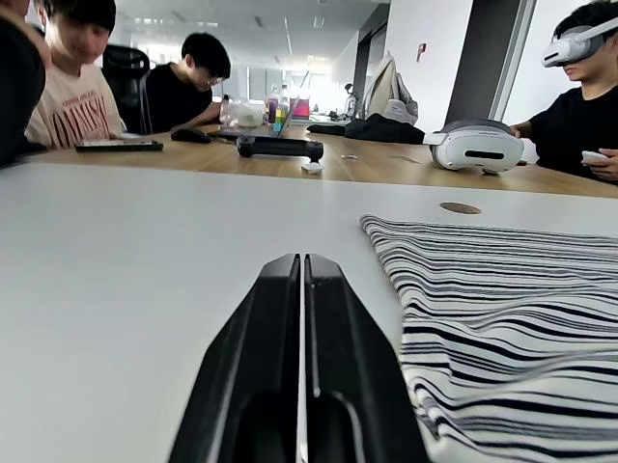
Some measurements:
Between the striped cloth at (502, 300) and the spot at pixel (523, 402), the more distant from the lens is the striped cloth at (502, 300).
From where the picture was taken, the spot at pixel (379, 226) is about 302 millimetres away.
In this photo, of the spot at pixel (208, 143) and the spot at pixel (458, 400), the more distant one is the spot at pixel (208, 143).
